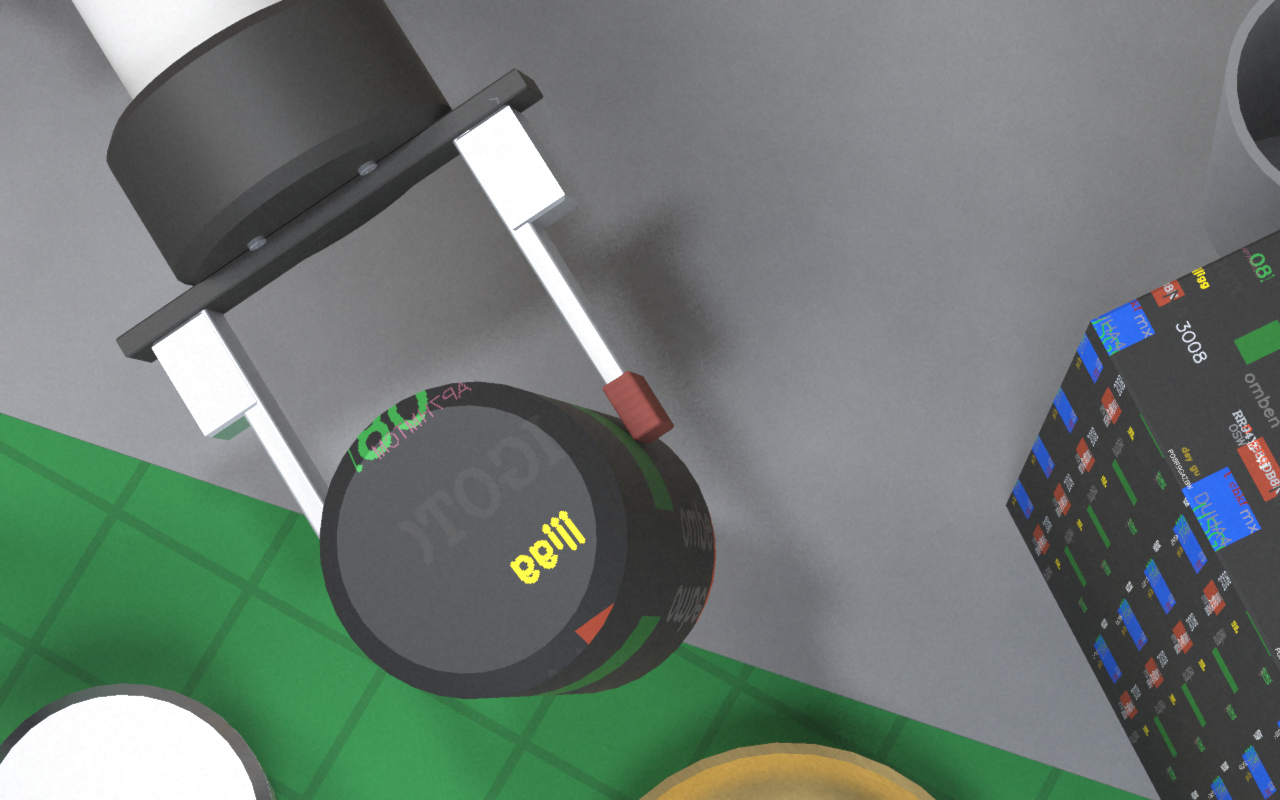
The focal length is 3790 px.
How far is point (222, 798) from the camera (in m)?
1.040
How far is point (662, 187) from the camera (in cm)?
111.8
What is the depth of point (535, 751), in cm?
107.9
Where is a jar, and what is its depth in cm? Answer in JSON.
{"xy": [513, 545], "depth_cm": 87.5}
